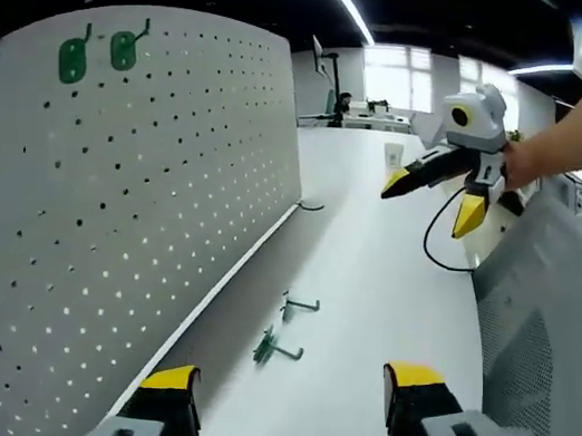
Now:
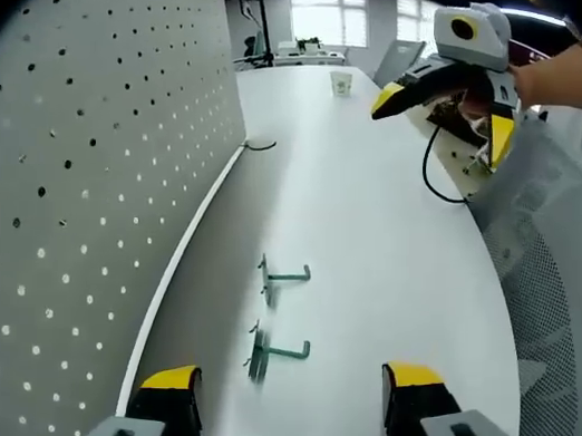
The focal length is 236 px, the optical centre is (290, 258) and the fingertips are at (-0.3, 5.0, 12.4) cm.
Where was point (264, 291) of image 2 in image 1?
[283, 310]
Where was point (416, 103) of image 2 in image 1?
[421, 184]
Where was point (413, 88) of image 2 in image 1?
[417, 173]
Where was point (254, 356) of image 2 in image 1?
[262, 347]
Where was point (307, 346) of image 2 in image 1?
[300, 351]
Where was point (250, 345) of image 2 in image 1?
[260, 340]
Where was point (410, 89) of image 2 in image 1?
[415, 174]
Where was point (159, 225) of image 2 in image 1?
[209, 262]
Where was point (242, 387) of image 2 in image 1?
[249, 367]
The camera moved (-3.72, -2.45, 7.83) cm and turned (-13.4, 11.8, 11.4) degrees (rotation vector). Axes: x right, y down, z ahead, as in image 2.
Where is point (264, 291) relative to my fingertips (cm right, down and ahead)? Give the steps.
Match in image 1: (283, 310)
Lens distortion: small
Without the rotation = (283, 310) rotated by (13.4, -11.8, -11.4) degrees = (239, 260)
Shift in y = 260 - 291 = -31 px
Pixels from centre = 260 - 258 = 2 px
Depth = (focal length * move down - pixels from centre * move ahead) / shift = (236 * (-2.45) - 2 * 7.83) / (-31) = (-578.2 - 15.66) / (-31) = -593.86 / (-31) = 19.2 cm
Right of the camera = (x - centre x) * depth / focal length = (264 - 290) * 19.2 / 236 = -2.1 cm
Down from the camera = (y - centre y) * depth / focal length = (291 - 258) * 19.2 / 236 = 2.7 cm
From the fingertips = (right, down, depth) - fingertips = (-2.1, 2.7, 19.2) - (-0.3, 5.0, 12.4) = (-1.8, -2.3, 6.8) cm
If I closed now, would that point be between the fingertips? no
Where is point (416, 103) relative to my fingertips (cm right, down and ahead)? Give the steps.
Match in image 1: (421, 184)
Lens distortion: too large to triangulate
Estimated depth ~ 16.7 cm
Right of the camera ~ 12.2 cm
Down from the camera ~ -15.0 cm
From the fingertips = (right, down, depth) - fingertips = (12.2, -15.0, 16.7) - (-0.3, 5.0, 12.4) = (12.5, -20.0, 4.3) cm
If I closed now, would that point be between the fingertips? no
